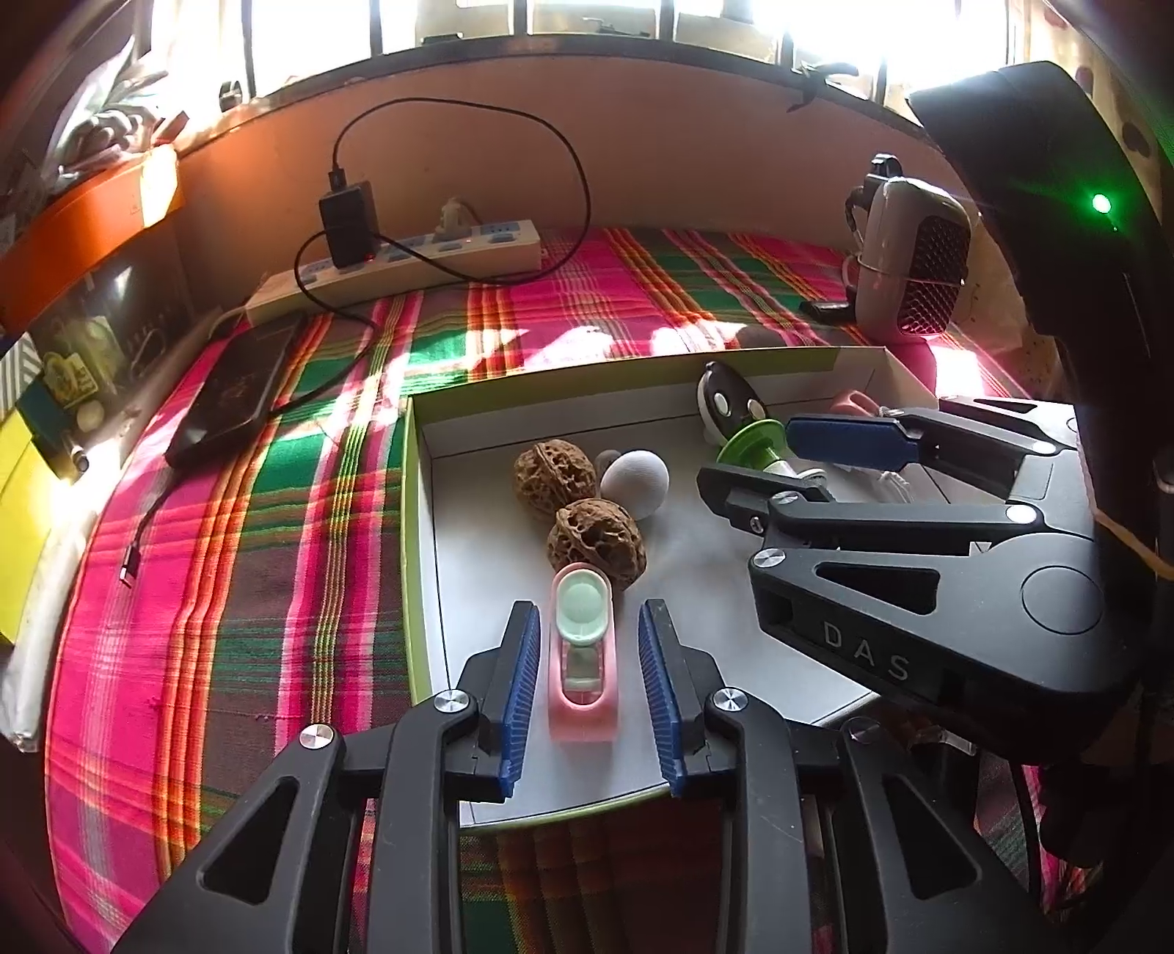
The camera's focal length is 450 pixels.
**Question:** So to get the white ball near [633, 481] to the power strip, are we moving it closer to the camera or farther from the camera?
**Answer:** farther

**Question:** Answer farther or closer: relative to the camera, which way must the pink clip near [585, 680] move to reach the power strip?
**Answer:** farther

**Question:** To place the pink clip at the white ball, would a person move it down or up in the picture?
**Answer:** up

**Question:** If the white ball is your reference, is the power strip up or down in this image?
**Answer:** up

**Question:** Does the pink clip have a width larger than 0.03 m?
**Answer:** no

